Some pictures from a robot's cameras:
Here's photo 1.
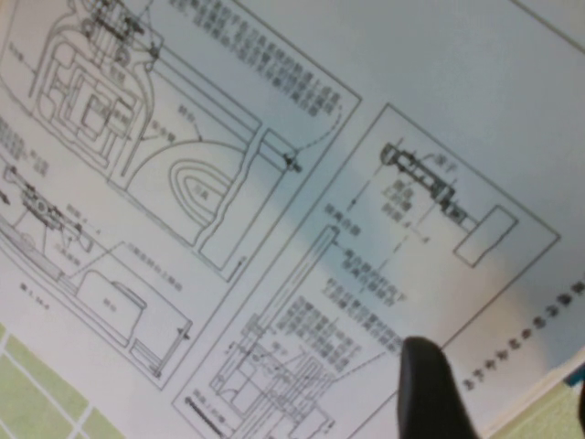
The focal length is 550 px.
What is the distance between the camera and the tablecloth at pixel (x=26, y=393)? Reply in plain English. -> 24.2 cm from the camera.
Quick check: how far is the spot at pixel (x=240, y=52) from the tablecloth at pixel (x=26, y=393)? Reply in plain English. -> roughly 18.6 cm
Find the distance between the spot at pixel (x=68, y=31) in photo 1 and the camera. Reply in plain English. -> I'd say 15.7 cm.
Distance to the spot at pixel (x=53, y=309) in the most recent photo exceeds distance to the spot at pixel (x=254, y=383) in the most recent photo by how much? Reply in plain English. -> by 2.7 cm
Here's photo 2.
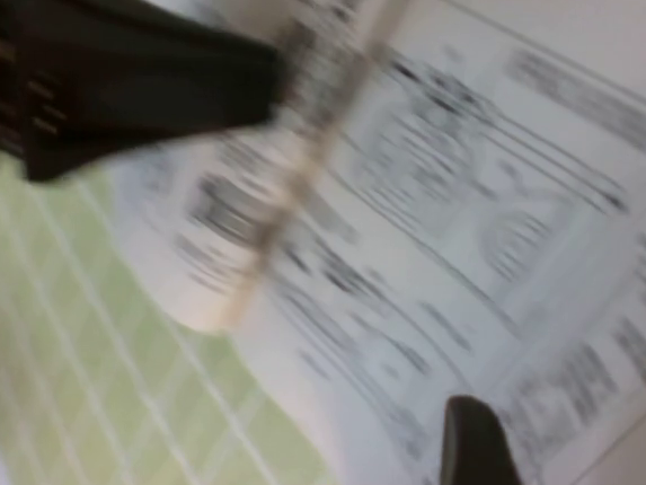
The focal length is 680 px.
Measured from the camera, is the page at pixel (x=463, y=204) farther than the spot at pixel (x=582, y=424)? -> yes
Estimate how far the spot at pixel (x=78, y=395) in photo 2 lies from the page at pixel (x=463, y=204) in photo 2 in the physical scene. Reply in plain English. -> Looks like 27.6 cm.
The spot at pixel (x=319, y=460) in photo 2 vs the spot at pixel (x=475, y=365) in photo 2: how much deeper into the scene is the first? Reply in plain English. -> by 5.7 cm
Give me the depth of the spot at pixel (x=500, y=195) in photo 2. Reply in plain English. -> Estimated at 19.4 cm.
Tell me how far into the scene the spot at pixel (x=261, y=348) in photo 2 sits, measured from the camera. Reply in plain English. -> 25.8 cm.
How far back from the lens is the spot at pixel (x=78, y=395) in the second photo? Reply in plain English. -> Roughly 38.7 cm from the viewpoint.
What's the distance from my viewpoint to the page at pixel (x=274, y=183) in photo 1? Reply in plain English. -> Somewhere near 14.4 cm.
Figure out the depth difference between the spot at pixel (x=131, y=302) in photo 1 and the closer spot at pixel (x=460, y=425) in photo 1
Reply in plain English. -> Estimated 9.6 cm.
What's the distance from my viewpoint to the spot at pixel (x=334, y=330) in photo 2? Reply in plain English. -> 23.3 cm from the camera.
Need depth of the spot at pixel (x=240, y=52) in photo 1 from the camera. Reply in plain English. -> Roughly 13.7 cm.
